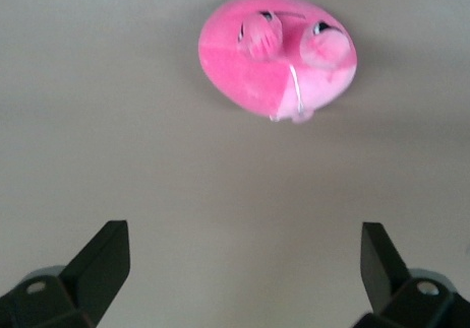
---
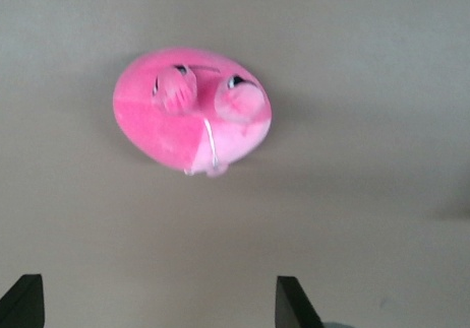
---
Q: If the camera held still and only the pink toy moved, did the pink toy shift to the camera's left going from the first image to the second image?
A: yes
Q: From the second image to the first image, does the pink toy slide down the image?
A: no
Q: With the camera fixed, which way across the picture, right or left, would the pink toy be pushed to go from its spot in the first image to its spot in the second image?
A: left
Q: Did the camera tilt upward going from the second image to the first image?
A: no
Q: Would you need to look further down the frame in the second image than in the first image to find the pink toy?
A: yes
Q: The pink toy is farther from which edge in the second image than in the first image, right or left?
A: right
